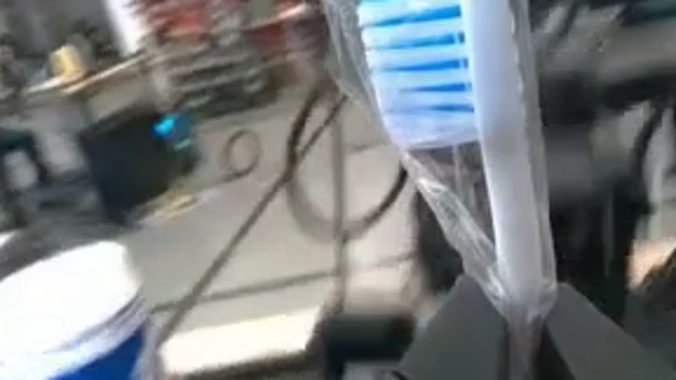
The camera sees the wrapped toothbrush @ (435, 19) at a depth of 89 millimetres.
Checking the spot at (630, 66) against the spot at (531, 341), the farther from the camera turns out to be the spot at (630, 66).
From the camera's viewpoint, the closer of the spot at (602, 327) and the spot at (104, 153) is the spot at (602, 327).
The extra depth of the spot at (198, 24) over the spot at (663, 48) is 3809 millimetres.
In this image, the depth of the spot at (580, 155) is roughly 364 millimetres.
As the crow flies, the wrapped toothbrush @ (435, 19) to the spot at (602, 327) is 41 millimetres.
